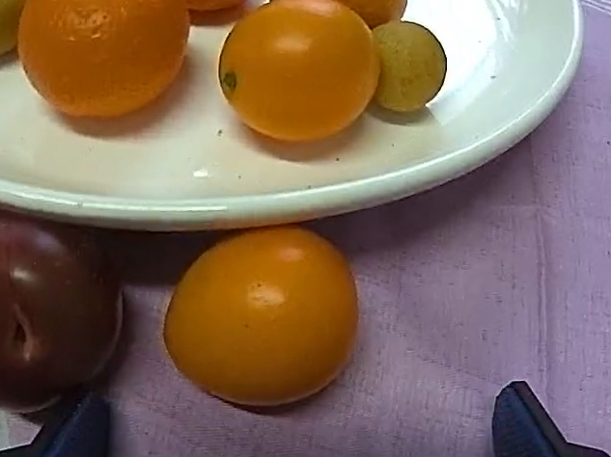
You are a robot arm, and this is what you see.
If the dark plum and the orange tomato seen at (262, 314) swapped places, which way would the dark plum have to move across the image, right or left? -> right
If every pixel's x were replaced by width minus x, which side would the dark plum land on, left or right? -> right
